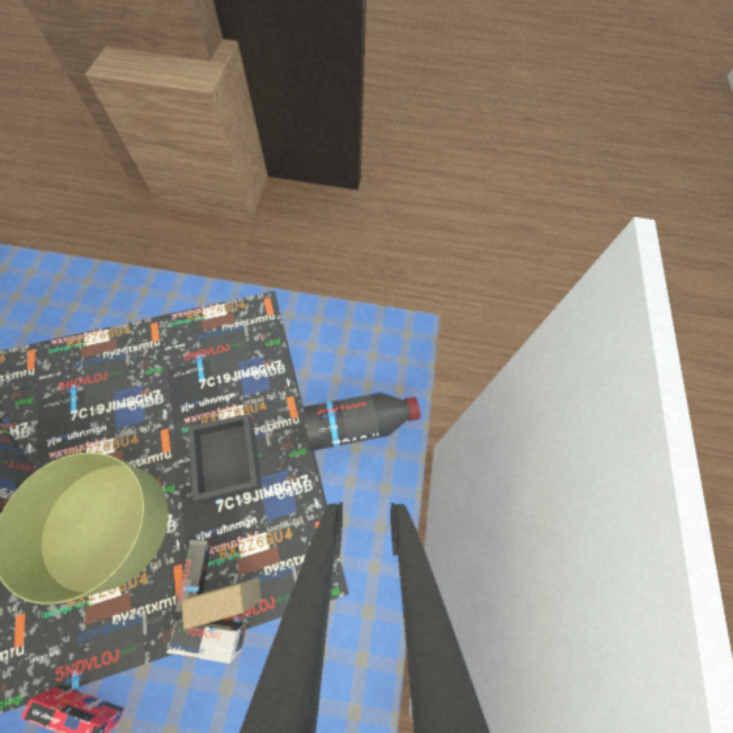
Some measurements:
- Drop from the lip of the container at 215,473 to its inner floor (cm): 2.4
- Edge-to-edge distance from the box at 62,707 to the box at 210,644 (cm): 7.3
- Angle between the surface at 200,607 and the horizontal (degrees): 0
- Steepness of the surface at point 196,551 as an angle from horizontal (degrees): 1
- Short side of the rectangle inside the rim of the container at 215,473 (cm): 5.9
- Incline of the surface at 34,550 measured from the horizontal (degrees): 87
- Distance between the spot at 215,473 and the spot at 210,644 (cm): 17.5
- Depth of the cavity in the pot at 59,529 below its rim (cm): 6.2
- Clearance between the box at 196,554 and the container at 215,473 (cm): 4.0
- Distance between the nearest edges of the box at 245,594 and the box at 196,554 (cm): 0.8
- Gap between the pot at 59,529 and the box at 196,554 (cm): 3.5
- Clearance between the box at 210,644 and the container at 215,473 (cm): 11.4
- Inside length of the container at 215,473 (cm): 7.6
